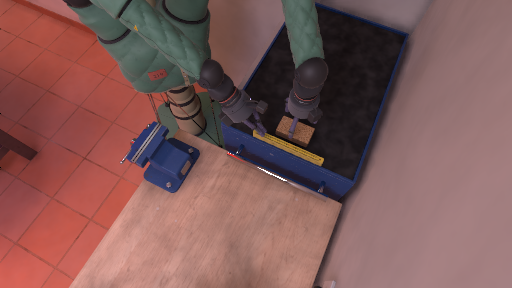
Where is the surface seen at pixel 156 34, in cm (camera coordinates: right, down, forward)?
(-22.5, -24.8, 66.8)

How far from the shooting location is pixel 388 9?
1137 mm

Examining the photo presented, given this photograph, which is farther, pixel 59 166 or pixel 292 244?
pixel 59 166

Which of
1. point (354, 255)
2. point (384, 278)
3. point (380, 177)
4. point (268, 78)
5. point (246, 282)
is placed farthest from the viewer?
point (268, 78)

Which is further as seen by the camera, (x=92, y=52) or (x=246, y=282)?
(x=92, y=52)

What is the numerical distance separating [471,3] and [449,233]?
52.3 centimetres

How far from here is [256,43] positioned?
1.63 meters

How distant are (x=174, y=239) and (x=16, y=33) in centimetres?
258.7

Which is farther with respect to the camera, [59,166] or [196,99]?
[59,166]

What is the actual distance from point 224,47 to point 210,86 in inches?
44.46

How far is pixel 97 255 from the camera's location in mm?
871

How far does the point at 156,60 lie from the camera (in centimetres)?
105.5

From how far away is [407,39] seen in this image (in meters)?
1.21

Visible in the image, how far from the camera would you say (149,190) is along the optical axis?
3.143ft

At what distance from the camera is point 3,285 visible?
5.318ft

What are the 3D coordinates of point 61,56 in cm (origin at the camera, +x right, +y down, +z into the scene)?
(-152.9, -68.8, 232.1)

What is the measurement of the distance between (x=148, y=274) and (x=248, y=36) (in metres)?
1.26

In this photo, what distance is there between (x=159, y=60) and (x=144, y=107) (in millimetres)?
1164

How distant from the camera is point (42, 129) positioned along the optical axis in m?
2.04

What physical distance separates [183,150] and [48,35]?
7.267 ft

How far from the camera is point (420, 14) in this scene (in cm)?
109.8

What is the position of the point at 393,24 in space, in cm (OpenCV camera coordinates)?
(54.9, -47.7, 117.8)

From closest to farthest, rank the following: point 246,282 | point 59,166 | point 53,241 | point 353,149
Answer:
point 246,282 < point 353,149 < point 53,241 < point 59,166
